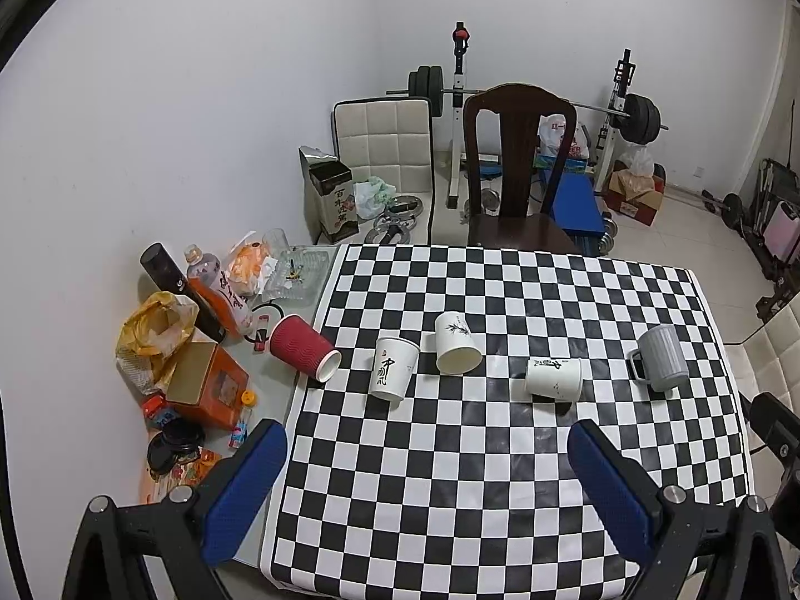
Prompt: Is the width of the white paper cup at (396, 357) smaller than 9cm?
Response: Yes

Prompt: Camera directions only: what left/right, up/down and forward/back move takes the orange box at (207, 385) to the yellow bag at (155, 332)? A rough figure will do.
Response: Left by 11cm, then up by 8cm, then back by 1cm

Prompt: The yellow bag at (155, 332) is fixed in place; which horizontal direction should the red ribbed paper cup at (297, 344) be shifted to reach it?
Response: Left

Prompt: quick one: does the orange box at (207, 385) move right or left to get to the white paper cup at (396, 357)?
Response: Right

